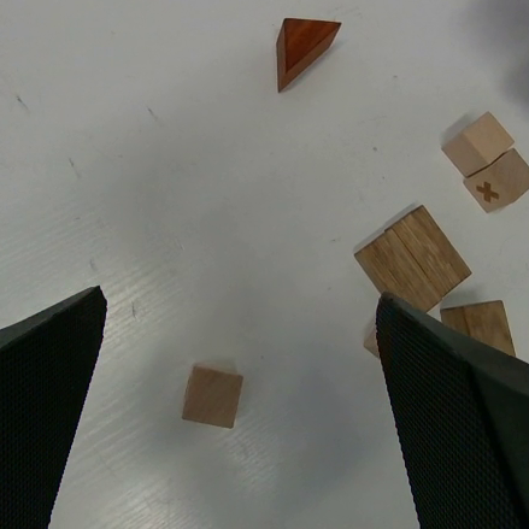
Assuming the lens faces south, is the small cube @ (213,389) west or east of the tan cube @ (497,186)?
east
If the aim is to nudge the small cube @ (213,389) so it ends up further from the tan cube @ (497,186), should the gripper contact the small cube @ (213,389) on its left or right side from the camera's perspective?
right
